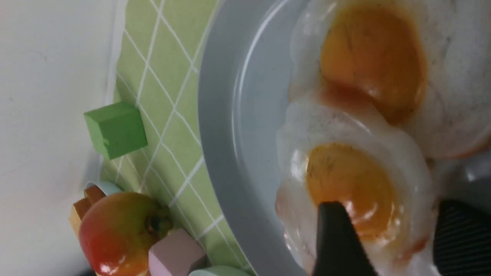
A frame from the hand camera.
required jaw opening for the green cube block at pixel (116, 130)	0.046 m.
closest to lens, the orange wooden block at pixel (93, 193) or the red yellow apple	The red yellow apple.
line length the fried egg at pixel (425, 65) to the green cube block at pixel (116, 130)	0.248 m.
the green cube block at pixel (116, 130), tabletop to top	0.035 m.
